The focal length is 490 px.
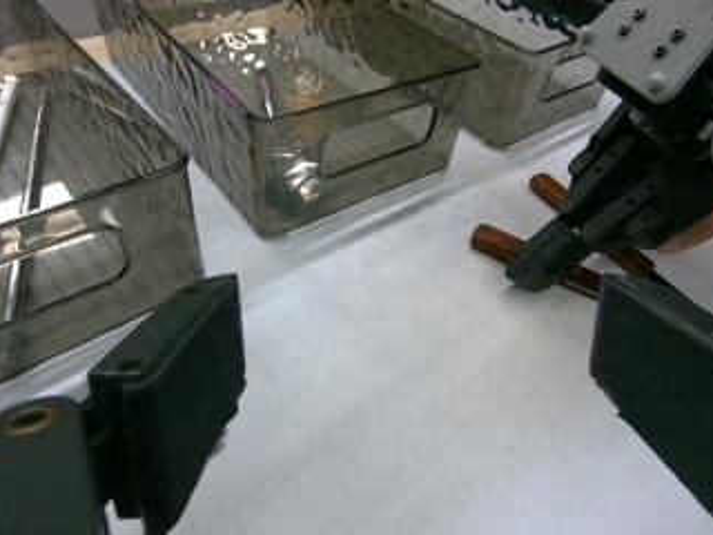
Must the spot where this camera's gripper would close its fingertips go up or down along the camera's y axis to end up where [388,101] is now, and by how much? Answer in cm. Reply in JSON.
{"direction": "up", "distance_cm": 9.6}

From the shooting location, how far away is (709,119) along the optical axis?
189mm

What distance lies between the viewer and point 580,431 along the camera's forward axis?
0.693 feet

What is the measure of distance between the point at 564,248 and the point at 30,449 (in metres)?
0.233

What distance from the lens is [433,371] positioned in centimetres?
22.7

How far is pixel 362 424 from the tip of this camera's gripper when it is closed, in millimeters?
111

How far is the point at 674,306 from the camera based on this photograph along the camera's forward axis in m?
0.079

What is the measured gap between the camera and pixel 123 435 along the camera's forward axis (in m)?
0.066

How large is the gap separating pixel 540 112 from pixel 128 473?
37.4 cm

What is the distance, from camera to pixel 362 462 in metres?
0.195

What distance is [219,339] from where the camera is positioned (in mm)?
85

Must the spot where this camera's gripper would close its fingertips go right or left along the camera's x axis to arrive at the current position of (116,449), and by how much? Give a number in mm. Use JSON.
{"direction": "left", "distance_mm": 48}

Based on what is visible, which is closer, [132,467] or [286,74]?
[132,467]

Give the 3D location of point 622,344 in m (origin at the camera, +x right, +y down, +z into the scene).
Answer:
(0.049, 0.014, 0.086)

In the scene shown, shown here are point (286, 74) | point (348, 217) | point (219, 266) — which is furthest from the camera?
point (286, 74)

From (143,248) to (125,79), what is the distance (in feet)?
0.781

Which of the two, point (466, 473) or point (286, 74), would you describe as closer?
point (466, 473)

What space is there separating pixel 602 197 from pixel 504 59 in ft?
0.446

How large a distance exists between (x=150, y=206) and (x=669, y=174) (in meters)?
0.220

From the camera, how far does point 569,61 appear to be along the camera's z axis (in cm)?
34.4

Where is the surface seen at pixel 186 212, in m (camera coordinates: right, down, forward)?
(-0.072, -0.023, 0.209)

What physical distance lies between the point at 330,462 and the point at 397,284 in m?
0.103

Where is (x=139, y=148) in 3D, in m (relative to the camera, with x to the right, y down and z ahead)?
(-0.106, -0.059, 0.242)

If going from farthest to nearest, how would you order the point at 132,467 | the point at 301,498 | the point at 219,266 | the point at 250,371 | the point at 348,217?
the point at 348,217, the point at 219,266, the point at 250,371, the point at 301,498, the point at 132,467

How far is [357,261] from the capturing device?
0.890 ft

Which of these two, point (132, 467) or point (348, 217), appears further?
point (348, 217)

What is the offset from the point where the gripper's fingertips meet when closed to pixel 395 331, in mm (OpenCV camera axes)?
(4, 24, 128)
